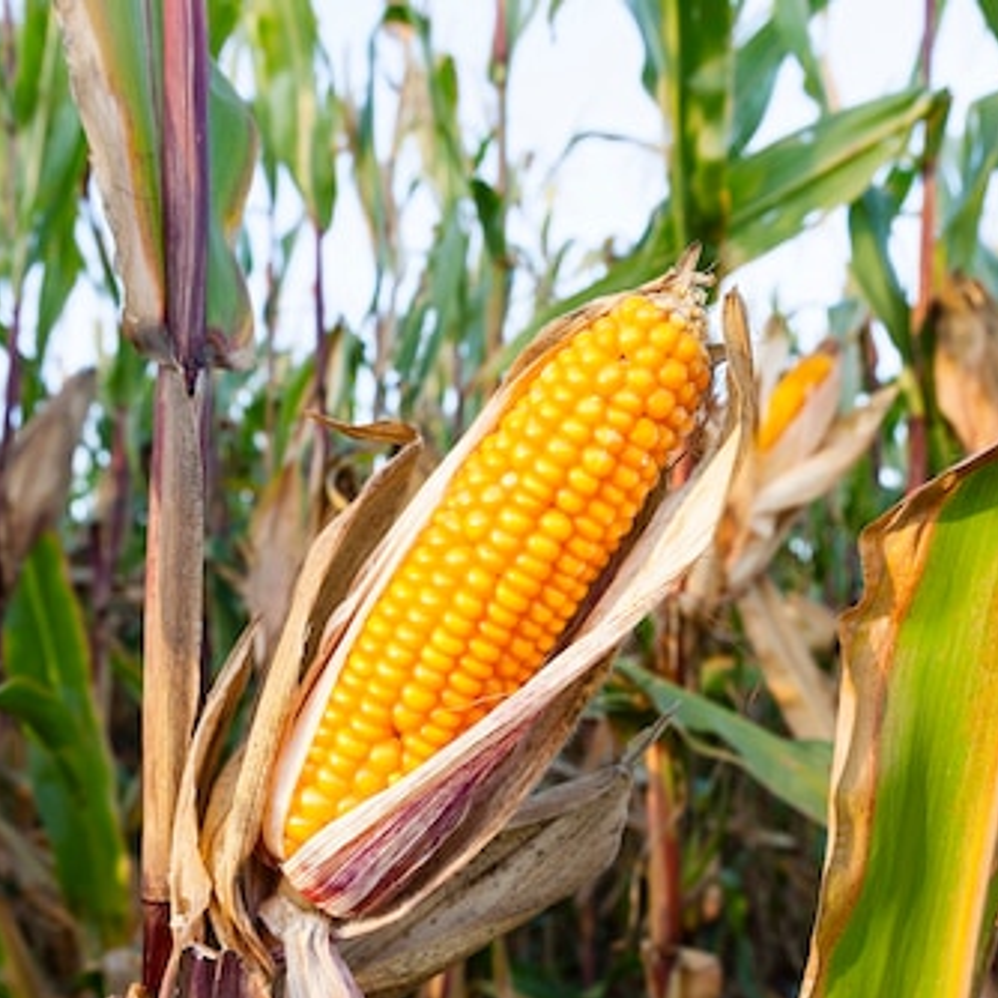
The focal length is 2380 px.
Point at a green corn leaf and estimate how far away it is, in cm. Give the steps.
Pixel: (67, 742)
Endpoints: (34, 545), (106, 945)
Size in pixels = √((106 − 34)² + (945 − 545)²) = 406 px
Physical size ≈ 20.4 cm
Depth = focal length × physical size ÷ size in pixels = 2380 × 20.4 ÷ 406 = 119.6 cm
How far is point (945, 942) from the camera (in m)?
0.68
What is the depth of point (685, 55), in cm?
111.8
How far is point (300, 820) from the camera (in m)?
0.67
